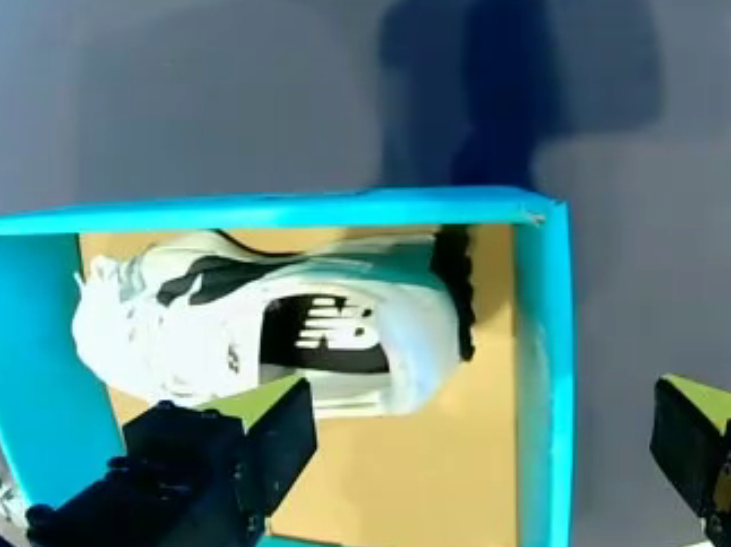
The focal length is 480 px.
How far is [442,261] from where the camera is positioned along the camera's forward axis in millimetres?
298

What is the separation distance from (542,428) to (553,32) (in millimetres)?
238

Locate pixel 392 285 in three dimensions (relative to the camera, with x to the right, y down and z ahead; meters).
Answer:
(0.012, 0.006, 0.221)

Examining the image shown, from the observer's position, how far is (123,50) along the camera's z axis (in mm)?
332

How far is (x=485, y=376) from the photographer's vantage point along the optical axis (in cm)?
31.2

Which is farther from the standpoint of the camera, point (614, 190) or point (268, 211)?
point (614, 190)

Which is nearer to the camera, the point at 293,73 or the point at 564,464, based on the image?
the point at 564,464

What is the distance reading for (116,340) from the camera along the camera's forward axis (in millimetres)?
280

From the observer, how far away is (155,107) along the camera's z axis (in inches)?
13.10

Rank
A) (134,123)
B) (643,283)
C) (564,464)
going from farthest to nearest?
(134,123), (643,283), (564,464)

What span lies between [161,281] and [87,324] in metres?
0.078

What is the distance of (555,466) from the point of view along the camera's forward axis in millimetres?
172

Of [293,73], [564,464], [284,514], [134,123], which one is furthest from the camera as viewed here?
[284,514]

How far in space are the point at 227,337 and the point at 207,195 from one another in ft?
0.468

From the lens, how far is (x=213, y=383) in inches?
9.31

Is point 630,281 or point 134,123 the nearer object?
point 630,281

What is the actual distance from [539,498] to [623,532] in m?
0.198

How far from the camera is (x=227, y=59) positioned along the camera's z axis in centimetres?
31.2

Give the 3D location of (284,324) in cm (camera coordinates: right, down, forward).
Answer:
(-4.9, 3.1, 28.4)

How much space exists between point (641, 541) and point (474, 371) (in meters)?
0.236

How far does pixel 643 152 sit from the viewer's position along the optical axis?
0.262 metres

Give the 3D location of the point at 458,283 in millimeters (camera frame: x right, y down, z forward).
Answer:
(58, 7, 297)

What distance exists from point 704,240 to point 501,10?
21.1 centimetres
